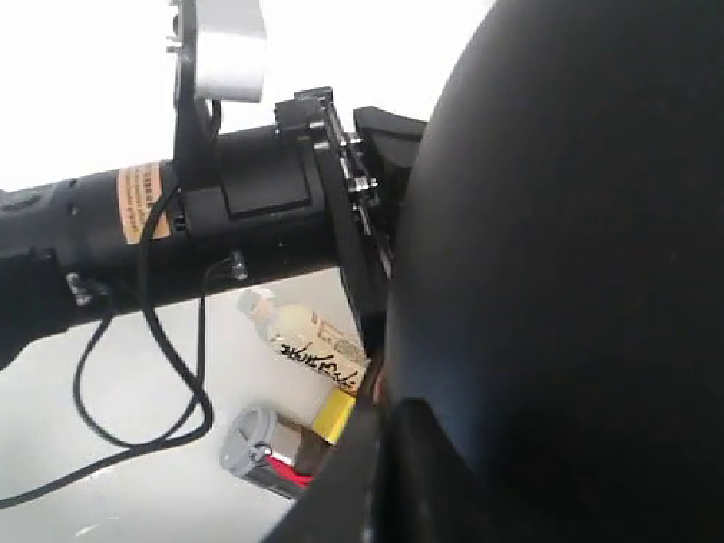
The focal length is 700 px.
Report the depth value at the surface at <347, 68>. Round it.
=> 77 centimetres
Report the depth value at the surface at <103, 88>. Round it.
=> 66 centimetres
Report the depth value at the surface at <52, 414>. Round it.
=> 83 centimetres
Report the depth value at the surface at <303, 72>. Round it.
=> 75 centimetres
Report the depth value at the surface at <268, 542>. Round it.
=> 8 centimetres
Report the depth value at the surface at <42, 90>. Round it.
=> 64 centimetres
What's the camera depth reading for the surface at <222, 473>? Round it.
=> 97 centimetres
